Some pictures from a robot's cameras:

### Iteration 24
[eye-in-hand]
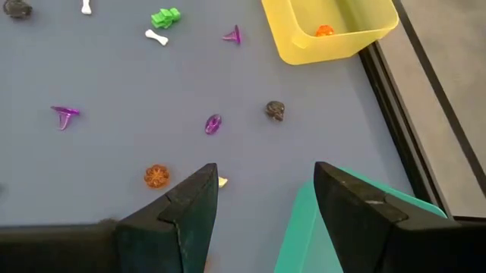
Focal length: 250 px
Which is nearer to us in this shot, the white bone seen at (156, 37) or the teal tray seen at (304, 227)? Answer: the teal tray
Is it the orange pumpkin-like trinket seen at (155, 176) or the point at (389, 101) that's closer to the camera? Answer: the orange pumpkin-like trinket seen at (155, 176)
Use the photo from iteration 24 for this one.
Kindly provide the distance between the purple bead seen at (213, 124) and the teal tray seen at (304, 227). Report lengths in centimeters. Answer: 14 centimetres

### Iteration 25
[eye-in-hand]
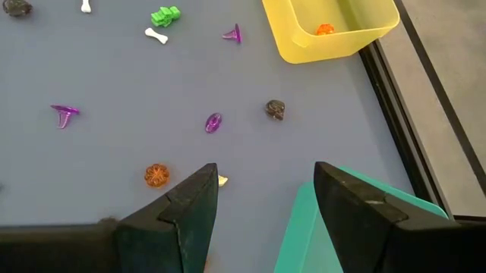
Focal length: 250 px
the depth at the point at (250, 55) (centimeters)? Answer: 30 centimetres
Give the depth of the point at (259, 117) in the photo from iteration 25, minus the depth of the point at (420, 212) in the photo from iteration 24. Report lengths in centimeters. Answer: 22 centimetres
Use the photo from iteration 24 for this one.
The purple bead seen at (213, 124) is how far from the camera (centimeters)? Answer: 27 centimetres
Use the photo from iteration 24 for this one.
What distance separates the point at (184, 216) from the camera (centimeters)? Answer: 6 centimetres
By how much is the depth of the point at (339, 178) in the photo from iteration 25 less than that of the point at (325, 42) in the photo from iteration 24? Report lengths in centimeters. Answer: 17 centimetres
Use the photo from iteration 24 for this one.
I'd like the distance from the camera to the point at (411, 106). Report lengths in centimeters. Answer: 138 centimetres
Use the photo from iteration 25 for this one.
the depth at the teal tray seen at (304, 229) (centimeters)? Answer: 21 centimetres
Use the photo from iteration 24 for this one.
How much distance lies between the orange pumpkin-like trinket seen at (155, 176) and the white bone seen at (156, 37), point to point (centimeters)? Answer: 16 centimetres
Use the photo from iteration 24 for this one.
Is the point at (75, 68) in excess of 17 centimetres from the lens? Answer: yes
